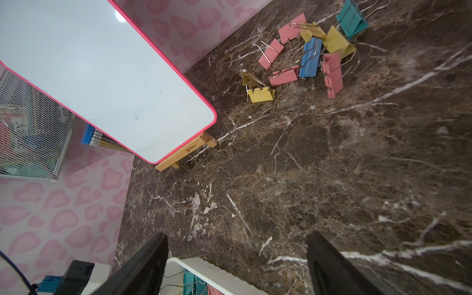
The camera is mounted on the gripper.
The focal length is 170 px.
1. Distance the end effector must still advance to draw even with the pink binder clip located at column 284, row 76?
261 mm.
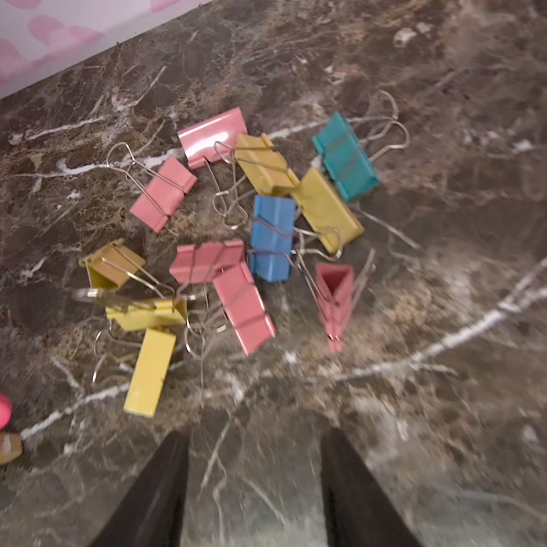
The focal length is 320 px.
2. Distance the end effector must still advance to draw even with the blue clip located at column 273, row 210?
139 mm.
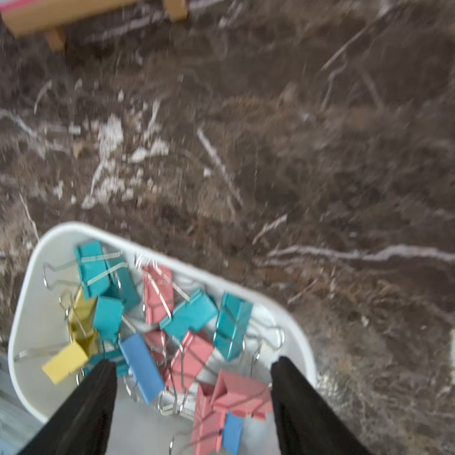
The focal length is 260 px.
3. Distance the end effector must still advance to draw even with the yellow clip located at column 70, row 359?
88 mm.
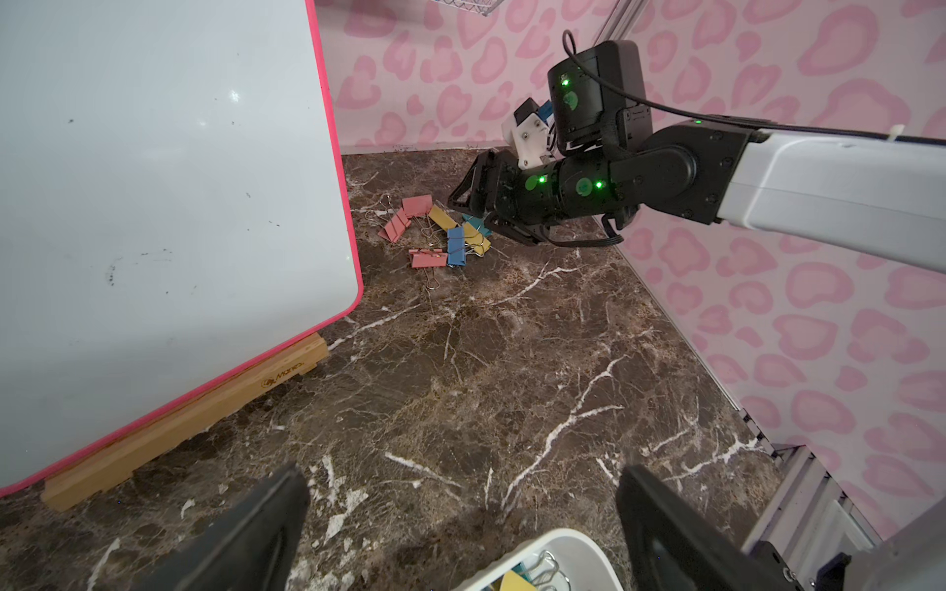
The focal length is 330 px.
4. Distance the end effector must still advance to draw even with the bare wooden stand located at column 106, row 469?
87 mm.
